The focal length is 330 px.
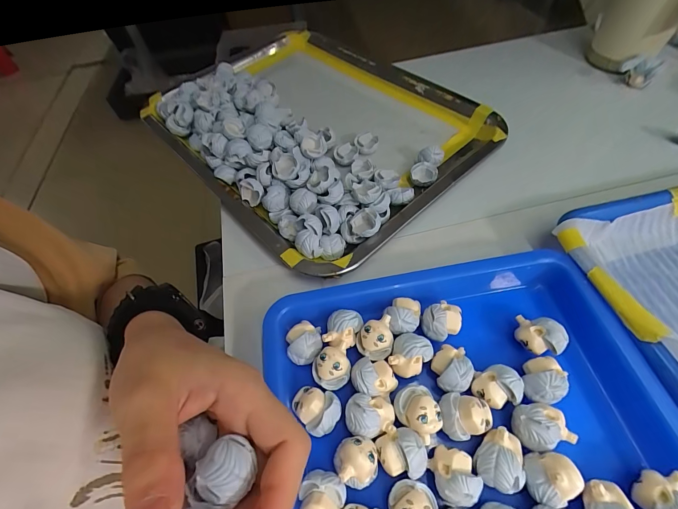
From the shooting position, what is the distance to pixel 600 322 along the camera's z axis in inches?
8.18

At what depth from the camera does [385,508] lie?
0.556 ft

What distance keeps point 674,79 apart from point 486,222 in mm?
290

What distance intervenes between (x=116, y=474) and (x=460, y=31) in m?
0.59

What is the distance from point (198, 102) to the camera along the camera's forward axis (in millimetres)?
354

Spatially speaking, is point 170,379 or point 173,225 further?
point 173,225

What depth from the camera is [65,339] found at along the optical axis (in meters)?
0.18

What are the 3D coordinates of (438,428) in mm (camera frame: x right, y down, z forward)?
(56, 98, 184)

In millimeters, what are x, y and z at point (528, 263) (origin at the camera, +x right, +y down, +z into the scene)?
(133, 6, 231)

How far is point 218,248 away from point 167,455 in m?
1.03

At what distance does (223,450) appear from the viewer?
5.24 inches

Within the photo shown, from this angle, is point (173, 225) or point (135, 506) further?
point (173, 225)

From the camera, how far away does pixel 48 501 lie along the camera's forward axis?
0.14 meters

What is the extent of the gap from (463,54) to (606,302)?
40.4 centimetres

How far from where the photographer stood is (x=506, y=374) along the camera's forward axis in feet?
0.62

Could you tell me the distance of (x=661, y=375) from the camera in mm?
183

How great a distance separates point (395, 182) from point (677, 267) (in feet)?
0.72

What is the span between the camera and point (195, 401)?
0.14 m

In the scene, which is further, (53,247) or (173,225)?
(173,225)

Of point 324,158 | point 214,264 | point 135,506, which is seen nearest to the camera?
point 135,506

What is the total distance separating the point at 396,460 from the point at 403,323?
0.249 ft

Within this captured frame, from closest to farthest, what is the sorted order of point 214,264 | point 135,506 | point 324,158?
point 135,506 → point 324,158 → point 214,264

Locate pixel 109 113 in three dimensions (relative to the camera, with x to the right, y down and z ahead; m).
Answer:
(-1.069, -0.657, 1.529)
